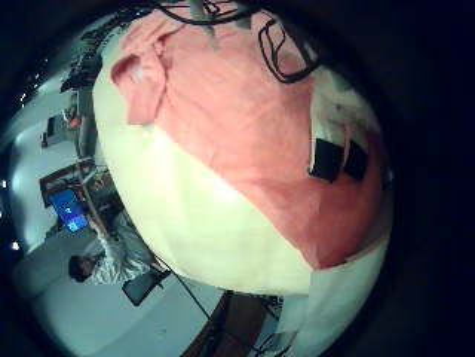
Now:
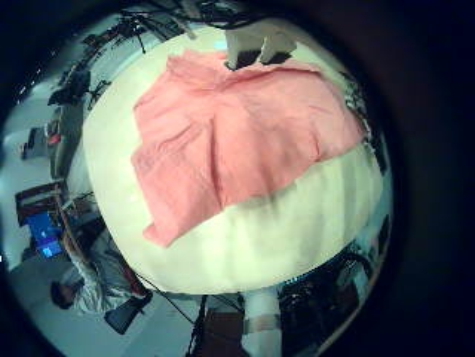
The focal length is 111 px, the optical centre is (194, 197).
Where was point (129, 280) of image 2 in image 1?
[148, 252]
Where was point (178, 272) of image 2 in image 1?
[202, 260]
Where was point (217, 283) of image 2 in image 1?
[256, 283]
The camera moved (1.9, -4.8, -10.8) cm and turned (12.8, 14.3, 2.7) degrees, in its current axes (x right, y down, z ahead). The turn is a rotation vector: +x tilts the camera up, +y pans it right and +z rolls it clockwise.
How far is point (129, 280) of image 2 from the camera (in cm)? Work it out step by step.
Same point in image 1: (148, 252)
Lens distortion: too large to triangulate
Estimated depth: about 84.3 cm
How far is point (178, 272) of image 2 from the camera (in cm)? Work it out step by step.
Same point in image 1: (202, 260)
Lens distortion: too large to triangulate
Estimated depth: about 27.0 cm
